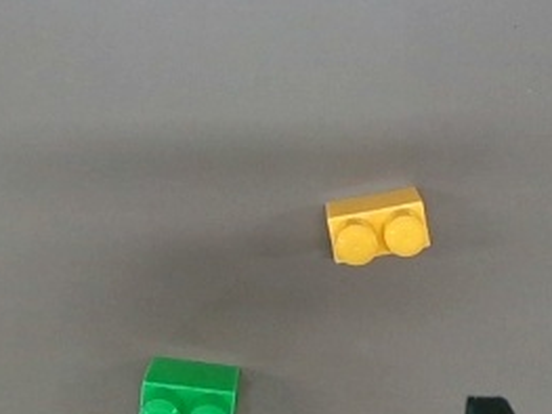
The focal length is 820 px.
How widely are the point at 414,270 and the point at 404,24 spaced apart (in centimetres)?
16.9

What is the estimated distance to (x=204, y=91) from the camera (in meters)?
0.538

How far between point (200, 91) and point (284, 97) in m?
0.056

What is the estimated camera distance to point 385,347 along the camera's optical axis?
0.587 metres

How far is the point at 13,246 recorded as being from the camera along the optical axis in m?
0.568

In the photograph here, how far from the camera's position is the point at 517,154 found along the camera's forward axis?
21.57 inches

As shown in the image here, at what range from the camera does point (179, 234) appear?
0.565 m

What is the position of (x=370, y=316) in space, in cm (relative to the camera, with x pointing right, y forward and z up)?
(6.6, 58.1, -7.4)

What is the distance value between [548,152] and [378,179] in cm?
11.6

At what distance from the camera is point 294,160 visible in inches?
21.66

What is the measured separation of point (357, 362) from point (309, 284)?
0.067 metres

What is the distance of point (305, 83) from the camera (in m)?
0.536

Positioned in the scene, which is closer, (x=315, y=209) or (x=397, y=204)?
(x=397, y=204)

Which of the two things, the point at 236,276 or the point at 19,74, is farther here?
the point at 236,276

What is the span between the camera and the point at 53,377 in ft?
1.954

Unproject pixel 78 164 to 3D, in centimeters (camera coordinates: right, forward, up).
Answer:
(-13.4, 55.2, 2.9)

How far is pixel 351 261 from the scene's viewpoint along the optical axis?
51.7cm

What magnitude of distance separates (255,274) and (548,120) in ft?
0.738

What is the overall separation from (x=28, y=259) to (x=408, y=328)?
26.8cm

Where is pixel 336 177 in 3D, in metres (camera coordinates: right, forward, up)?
(0.041, 0.553, 0.021)
